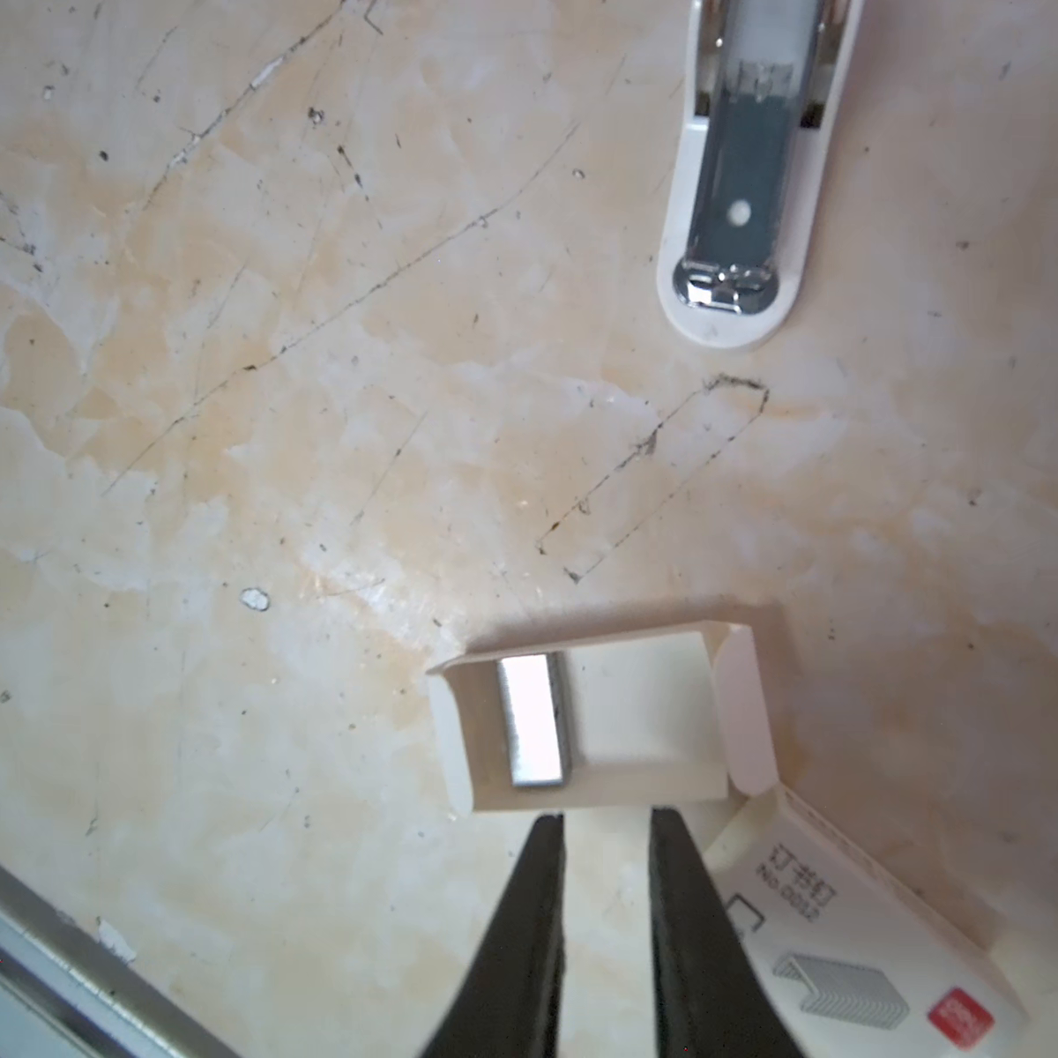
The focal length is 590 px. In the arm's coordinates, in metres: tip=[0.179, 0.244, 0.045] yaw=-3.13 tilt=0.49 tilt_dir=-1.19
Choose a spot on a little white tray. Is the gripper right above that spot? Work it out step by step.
Little white tray: at (666, 786)
Where the gripper would land: (594, 855)
Gap right in the image ≈ 0.010 m
Gap up in the image ≈ -0.001 m
Image right, in the arm's axes = (cos(yaw), sin(yaw)) = (cos(-3.13), sin(-3.13)) = (-1.000, -0.012)
Image up, in the arm's axes = (-sin(yaw), cos(yaw)) = (0.012, -1.000)
Move = gap right · image right + gap up · image up = 0.010 · (-1.000, -0.012) + (-0.001) · (0.012, -1.000) = (-0.010, 0.001) m
Goal = tip + move = (0.179, 0.244) + (-0.010, 0.001) = (0.169, 0.245) m
Distance to move = √((-0.010)² + 0.001²) = 0.010 m
Lined up (within 0.02 m)? 0.010 < 0.02, so yes
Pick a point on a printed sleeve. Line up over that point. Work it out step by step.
Printed sleeve: at (869, 962)
Where the gripper would land: (594, 855)
Gap right in the image ≈ 0.047 m
Gap up in the image ≈ -0.027 m
Image right, in the arm's axes = (cos(yaw), sin(yaw)) = (cos(-3.13), sin(-3.13)) = (-1.000, -0.012)
Image up, in the arm's axes = (-sin(yaw), cos(yaw)) = (0.012, -1.000)
Move = gap right · image right + gap up · image up = 0.047 · (-1.000, -0.012) + (-0.027) · (0.012, -1.000) = (-0.047, 0.026) m
Goal = tip + move = (0.179, 0.244) + (-0.047, 0.026) = (0.132, 0.270) m
Distance to move = √((-0.047)² + 0.026²) = 0.054 m
Lined up before moving (within 0.02 m)? 0.054 ≥ 0.02, so no
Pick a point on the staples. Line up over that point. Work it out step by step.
Staples: at (534, 724)
Where the gripper would land: (594, 855)
Gap right in the image ≈ -0.019 m
Gap up in the image ≈ 0.007 m
Image right, in the arm's axes = (cos(yaw), sin(yaw)) = (cos(-3.13), sin(-3.13)) = (-1.000, -0.012)
Image up, in the arm's axes = (-sin(yaw), cos(yaw)) = (0.012, -1.000)
Move = gap right · image right + gap up · image up = -0.019 · (-1.000, -0.012) + 0.007 · (0.012, -1.000) = (0.019, -0.007) m
Goal = tip + move = (0.179, 0.244) + (0.019, -0.007) = (0.198, 0.237) m
Distance to move = √(0.019² + (-0.007)²) = 0.02025 m
Lined up before moving (within 0.02 m)? 0.02025 ≥ 0.02, so no
